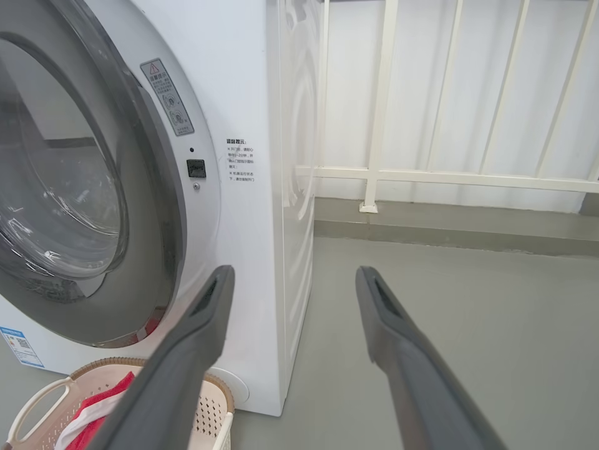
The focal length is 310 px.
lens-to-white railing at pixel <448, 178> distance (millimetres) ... 1208
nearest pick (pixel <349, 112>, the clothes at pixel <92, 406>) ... clothes at pixel <92, 406>
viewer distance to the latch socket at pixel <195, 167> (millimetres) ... 370
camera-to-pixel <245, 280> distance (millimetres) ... 404
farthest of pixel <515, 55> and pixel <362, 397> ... pixel <515, 55>
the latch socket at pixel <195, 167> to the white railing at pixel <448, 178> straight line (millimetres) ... 1093
